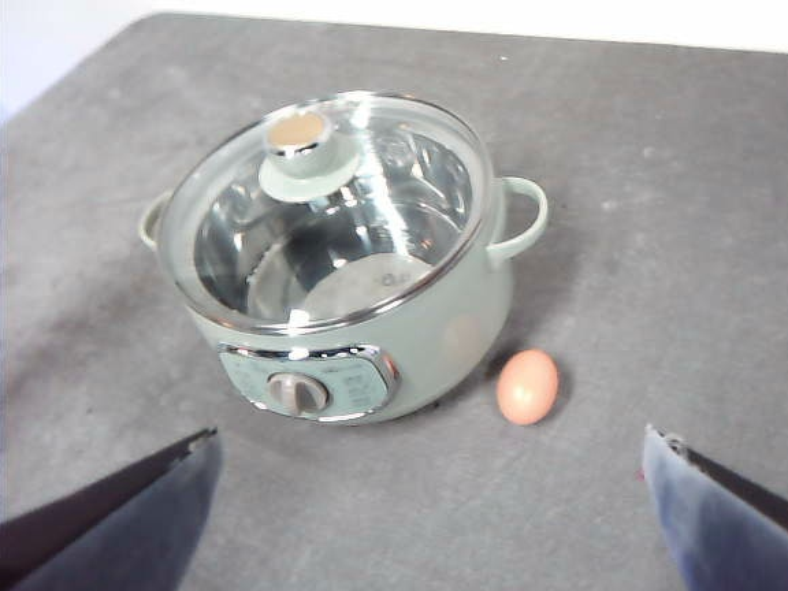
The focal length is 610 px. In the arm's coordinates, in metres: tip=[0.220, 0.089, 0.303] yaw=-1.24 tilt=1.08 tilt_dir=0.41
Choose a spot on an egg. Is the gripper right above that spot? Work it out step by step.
Egg: at (528, 376)
Going straight down, the gripper lands: below the image
Gap right in the image ≈ 0.027 m
Gap up in the image ≈ 0.189 m
Image right, in the arm's axes = (cos(yaw), sin(yaw)) = (cos(-1.24), sin(-1.24)) = (0.325, -0.946)
Image up, in the arm's axes = (-sin(yaw), cos(yaw)) = (0.946, 0.325)
Move = gap right · image right + gap up · image up = 0.027 · (0.325, -0.946) + 0.189 · (0.946, 0.325) = (0.188, 0.036) m
Target = tip + move = (0.220, 0.089) + (0.188, 0.036) = (0.408, 0.125) m
Length of the move = √(0.188² + 0.036²) = 0.191 m
Lined up (within 0.02 m)? 0.191 ≥ 0.02, so no
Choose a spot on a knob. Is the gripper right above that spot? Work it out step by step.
Knob: at (304, 396)
Going straight down, the gripper lands: below the image
Gap right in the image ≈ -0.118 m
Gap up in the image ≈ 0.154 m
Image right, in the arm's axes = (cos(yaw), sin(yaw)) = (cos(-1.24), sin(-1.24)) = (0.325, -0.946)
Image up, in the arm's axes = (-sin(yaw), cos(yaw)) = (0.946, 0.325)
Move = gap right · image right + gap up · image up = -0.118 · (0.325, -0.946) + 0.154 · (0.946, 0.325) = (0.107, 0.162) m
Target = tip + move = (0.220, 0.089) + (0.107, 0.162) = (0.327, 0.251) m
Length of the move = √(0.107² + 0.162²) = 0.194 m
Lined up (within 0.02 m)? 0.194 ≥ 0.02, so no
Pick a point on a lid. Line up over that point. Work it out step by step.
Lid: at (334, 208)
Going straight down, the gripper lands: below the image
Gap right in the image ≈ -0.125 m
Gap up in the image ≈ 0.345 m
Image right, in the arm's axes = (cos(yaw), sin(yaw)) = (cos(-1.24), sin(-1.24)) = (0.325, -0.946)
Image up, in the arm's axes = (-sin(yaw), cos(yaw)) = (0.946, 0.325)
Move = gap right · image right + gap up · image up = -0.125 · (0.325, -0.946) + 0.345 · (0.946, 0.325) = (0.286, 0.230) m
Target = tip + move = (0.220, 0.089) + (0.286, 0.230) = (0.506, 0.319) m
Length of the move = √(0.286² + 0.230²) = 0.367 m
Lined up to begin with (within 0.02 m)? 0.367 ≥ 0.02, so no
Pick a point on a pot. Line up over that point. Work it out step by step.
Pot: at (334, 249)
Going straight down, the gripper lands: below the image
Gap right in the image ≈ -0.133 m
Gap up in the image ≈ 0.334 m
Image right, in the arm's axes = (cos(yaw), sin(yaw)) = (cos(-1.24), sin(-1.24)) = (0.325, -0.946)
Image up, in the arm's axes = (-sin(yaw), cos(yaw)) = (0.946, 0.325)
Move = gap right · image right + gap up · image up = -0.133 · (0.325, -0.946) + 0.334 · (0.946, 0.325) = (0.273, 0.234) m
Target = tip + move = (0.220, 0.089) + (0.273, 0.234) = (0.493, 0.323) m
Length of the move = √(0.273² + 0.234²) = 0.360 m
Lined up to begin with (within 0.02 m)? 0.360 ≥ 0.02, so no
